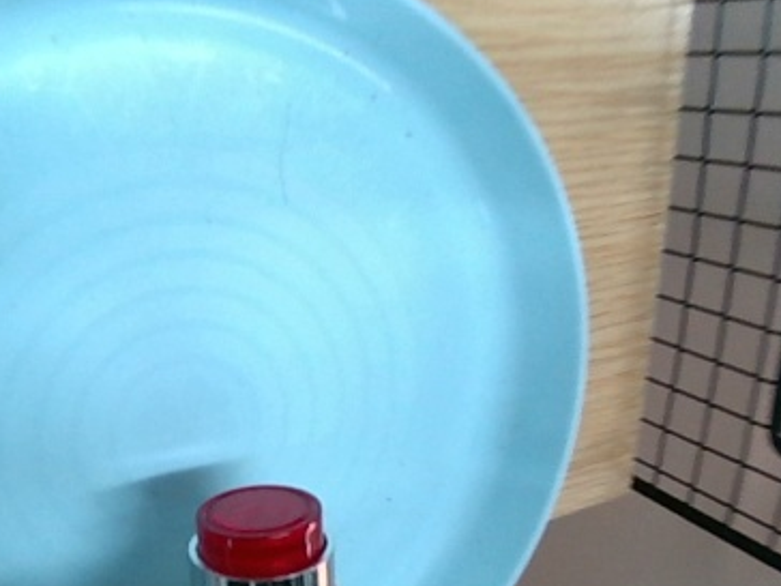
The red button is approximately 0.022 m in width.
The 3D distance between the plate at [129, 217] and the red button at [258, 529] comes to 0.063 m.
